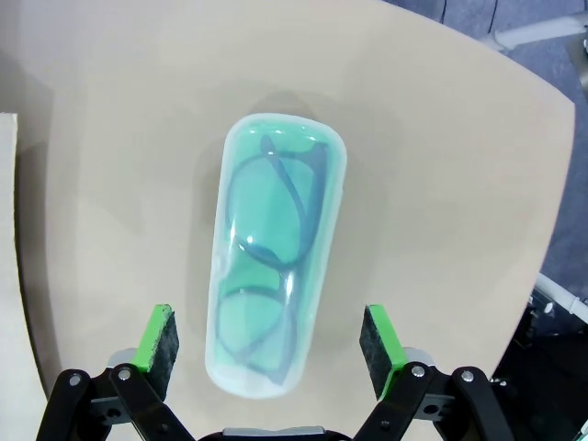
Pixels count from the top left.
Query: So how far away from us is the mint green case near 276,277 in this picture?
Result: about 18.6 cm
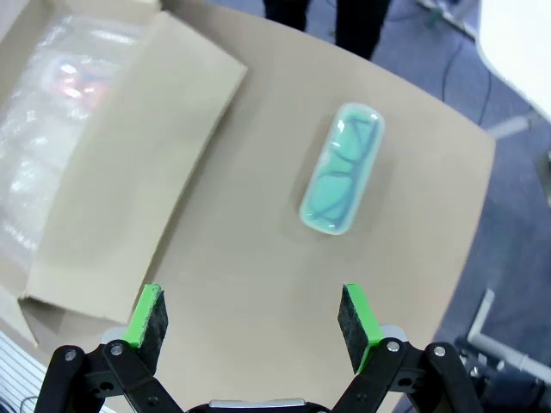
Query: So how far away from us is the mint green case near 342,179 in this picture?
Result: about 35.1 cm
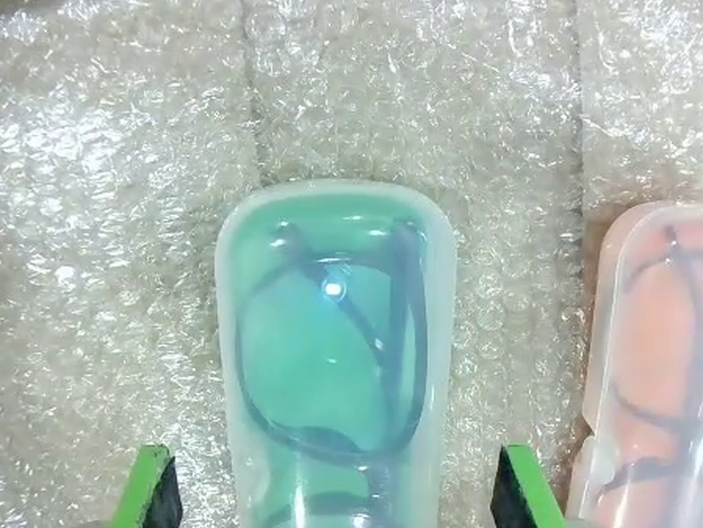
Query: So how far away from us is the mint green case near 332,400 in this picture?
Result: about 14.3 cm
